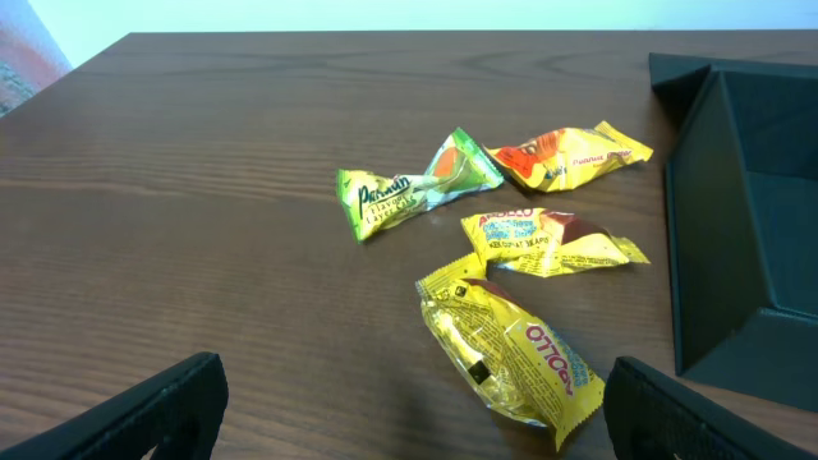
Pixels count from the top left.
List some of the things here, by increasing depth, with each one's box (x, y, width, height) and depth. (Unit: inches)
1. yellow candy wrapper: [417, 253, 188, 197], 8.1 in
2. black plastic bin: [649, 55, 169, 356], 8.2 in
3. yellow candy wrapper: [461, 208, 188, 69], 10.4 in
4. yellow candy wrapper: [336, 128, 168, 113], 11.5 in
5. yellow candy wrapper: [487, 121, 166, 71], 12.2 in

